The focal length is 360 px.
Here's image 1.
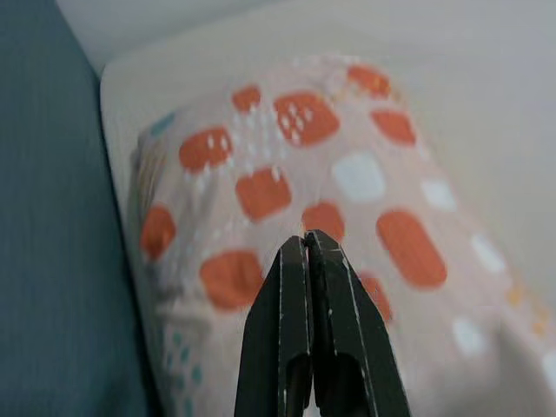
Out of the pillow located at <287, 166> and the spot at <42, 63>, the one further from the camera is the spot at <42, 63>.
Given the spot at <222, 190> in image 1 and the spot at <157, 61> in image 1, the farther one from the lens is the spot at <157, 61> in image 1.
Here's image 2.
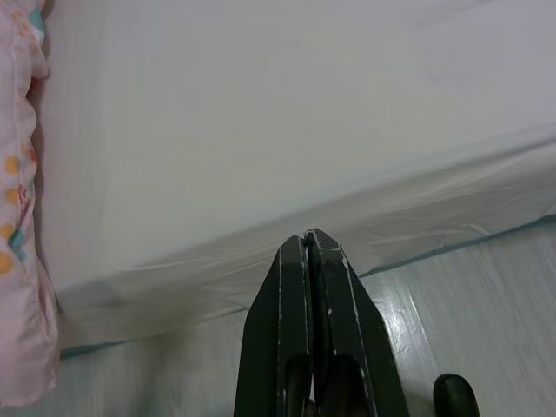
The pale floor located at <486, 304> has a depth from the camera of 68.5 cm.
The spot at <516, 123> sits 34.0 cm from the camera.
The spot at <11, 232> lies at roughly 28.3 cm from the camera.
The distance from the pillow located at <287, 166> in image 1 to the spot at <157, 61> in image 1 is 54.5 cm.
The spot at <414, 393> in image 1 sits 26.2 cm from the camera.
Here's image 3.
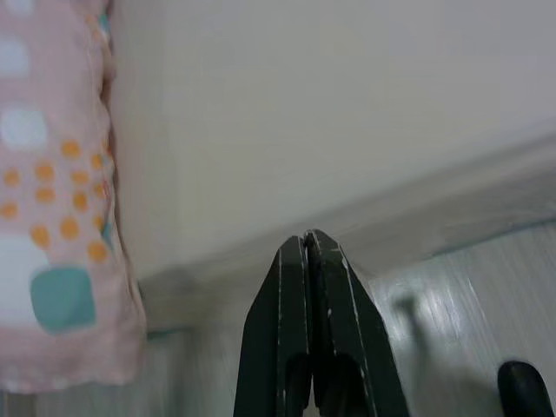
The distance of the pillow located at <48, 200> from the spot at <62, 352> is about 12.6 cm.
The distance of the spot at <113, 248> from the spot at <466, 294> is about 63.4 cm.
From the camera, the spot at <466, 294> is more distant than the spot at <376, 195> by 36.5 cm.
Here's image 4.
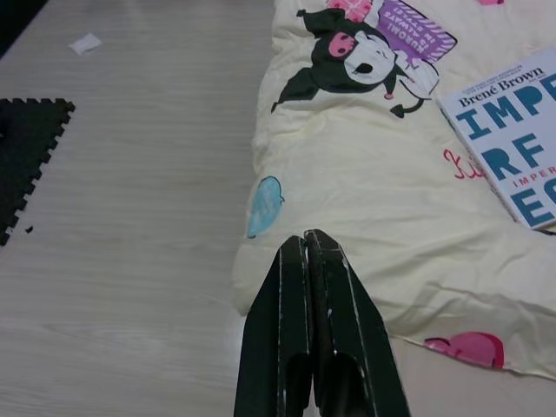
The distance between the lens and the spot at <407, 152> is 40.7 cm.
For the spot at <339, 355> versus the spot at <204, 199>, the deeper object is the spot at <204, 199>.
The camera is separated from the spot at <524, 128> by 41.8 cm.
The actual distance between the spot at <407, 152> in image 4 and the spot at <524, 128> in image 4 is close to 14.5 cm.
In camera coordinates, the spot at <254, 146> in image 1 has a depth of 38.7 cm.
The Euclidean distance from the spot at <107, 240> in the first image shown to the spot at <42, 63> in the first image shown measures 24.0 cm.
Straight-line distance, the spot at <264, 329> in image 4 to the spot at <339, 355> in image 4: 1.6 cm.
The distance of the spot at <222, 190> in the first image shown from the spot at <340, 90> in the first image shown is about 19.3 cm.
